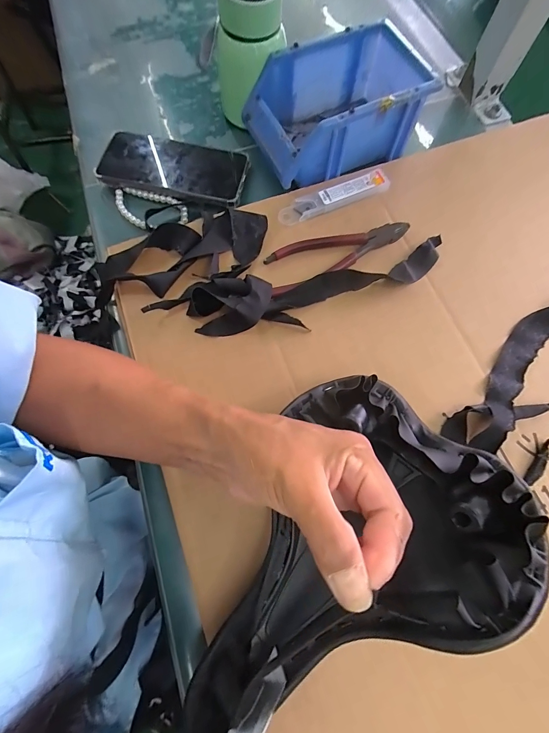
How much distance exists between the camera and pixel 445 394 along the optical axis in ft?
0.943

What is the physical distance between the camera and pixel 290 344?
0.971 ft

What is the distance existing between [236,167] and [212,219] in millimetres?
90

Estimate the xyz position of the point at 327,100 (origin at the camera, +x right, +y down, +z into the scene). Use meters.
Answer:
(0.068, -0.342, 0.406)

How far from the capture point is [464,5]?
54.8cm

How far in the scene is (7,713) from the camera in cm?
13.6

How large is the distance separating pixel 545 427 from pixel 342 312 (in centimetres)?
20.4

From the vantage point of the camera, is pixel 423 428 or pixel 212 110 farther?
pixel 212 110

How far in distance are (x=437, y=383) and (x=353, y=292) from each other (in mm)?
118

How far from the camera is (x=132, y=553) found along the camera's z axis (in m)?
0.358

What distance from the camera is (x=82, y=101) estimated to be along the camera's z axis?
474mm

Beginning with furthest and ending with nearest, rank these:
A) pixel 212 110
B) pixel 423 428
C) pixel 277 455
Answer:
pixel 212 110 → pixel 423 428 → pixel 277 455

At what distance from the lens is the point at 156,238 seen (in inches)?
12.70

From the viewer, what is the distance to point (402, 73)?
1.364 ft

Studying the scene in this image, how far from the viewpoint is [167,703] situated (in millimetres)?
361

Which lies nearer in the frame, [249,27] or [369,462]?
[369,462]

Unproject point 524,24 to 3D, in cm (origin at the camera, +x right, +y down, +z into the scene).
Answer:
(27.5, -37.6, 34.6)

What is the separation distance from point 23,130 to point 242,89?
193.8 centimetres

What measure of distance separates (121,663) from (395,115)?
63.1 cm

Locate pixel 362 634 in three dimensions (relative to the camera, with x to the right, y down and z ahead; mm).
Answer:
(50, 153, 181)

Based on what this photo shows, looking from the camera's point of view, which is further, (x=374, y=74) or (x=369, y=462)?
(x=374, y=74)

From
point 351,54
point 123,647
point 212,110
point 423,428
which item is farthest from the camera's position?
point 212,110

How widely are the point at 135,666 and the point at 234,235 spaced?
0.471m
